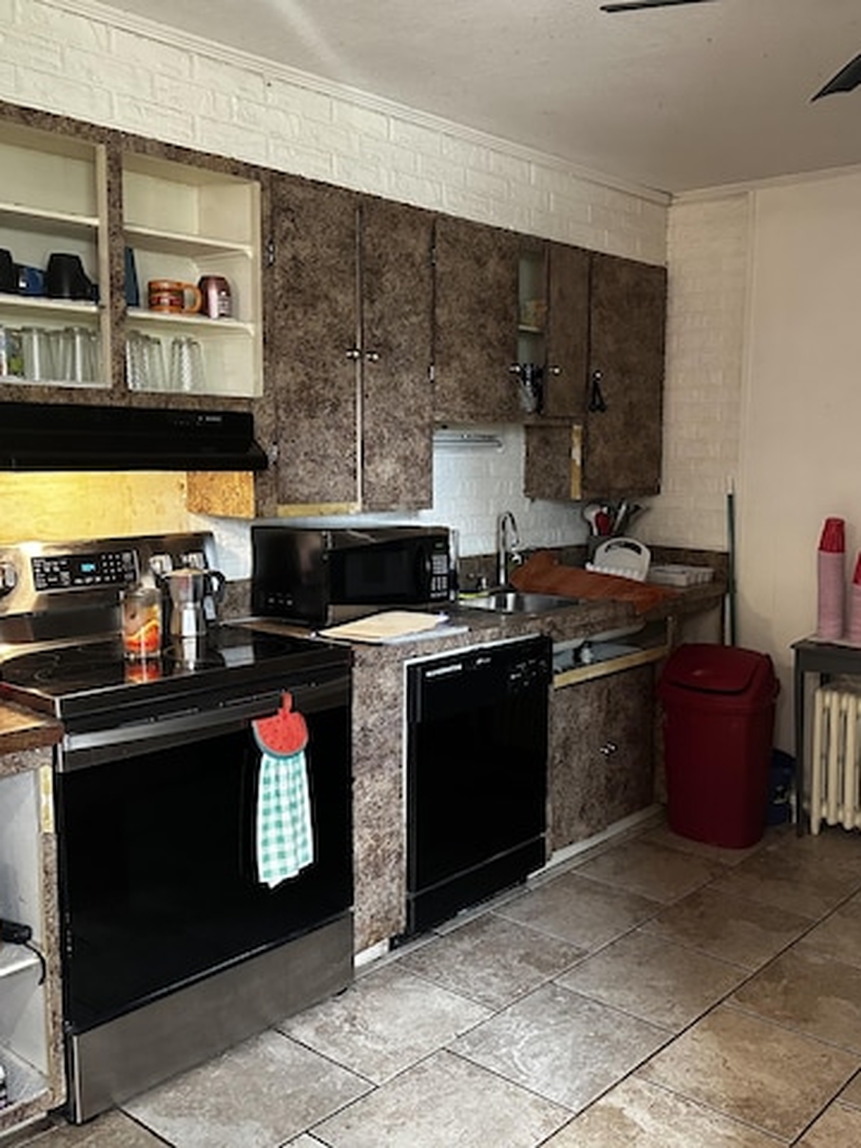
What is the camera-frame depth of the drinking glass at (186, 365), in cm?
298.0
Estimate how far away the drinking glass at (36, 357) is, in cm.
263.9
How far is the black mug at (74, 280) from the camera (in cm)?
263.8
